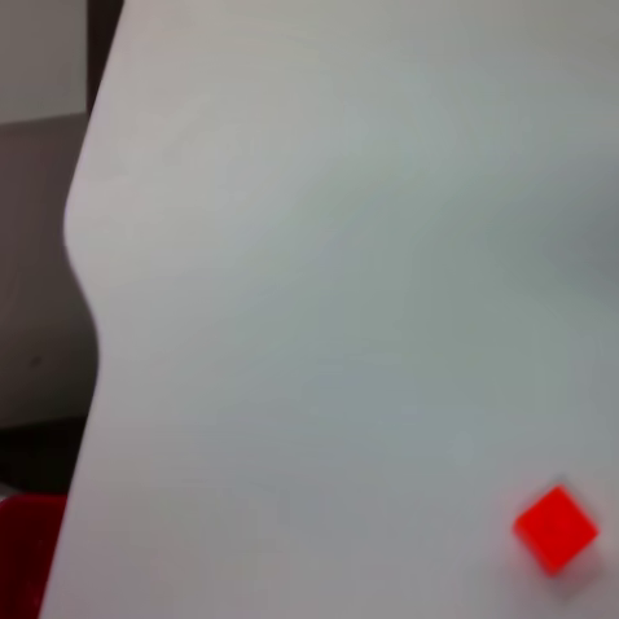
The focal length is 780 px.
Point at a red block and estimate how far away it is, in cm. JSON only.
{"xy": [554, 528], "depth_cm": 20.5}
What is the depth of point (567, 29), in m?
0.284
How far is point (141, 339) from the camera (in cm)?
23.3
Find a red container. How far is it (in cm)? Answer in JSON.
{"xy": [25, 522], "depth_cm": 64.8}
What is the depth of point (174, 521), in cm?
20.9
